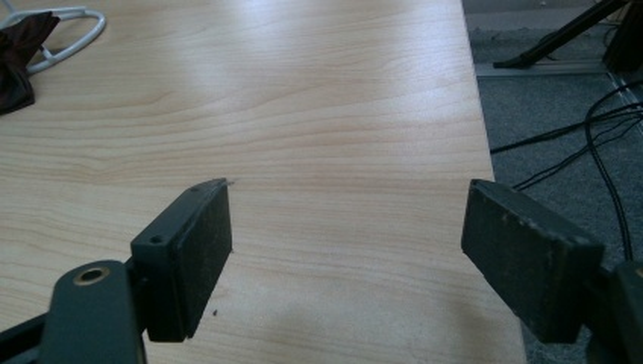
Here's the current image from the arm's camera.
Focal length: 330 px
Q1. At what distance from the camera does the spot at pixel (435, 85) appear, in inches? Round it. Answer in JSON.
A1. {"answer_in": 7}

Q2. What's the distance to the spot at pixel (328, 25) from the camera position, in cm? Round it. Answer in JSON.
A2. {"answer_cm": 26}

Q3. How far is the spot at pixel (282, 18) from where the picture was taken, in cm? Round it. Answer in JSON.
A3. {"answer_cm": 28}

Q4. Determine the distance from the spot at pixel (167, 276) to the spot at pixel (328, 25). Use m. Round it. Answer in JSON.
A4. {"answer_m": 0.24}

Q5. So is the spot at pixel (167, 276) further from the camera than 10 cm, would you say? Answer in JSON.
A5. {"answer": false}

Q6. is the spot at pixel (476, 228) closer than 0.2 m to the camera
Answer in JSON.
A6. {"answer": true}

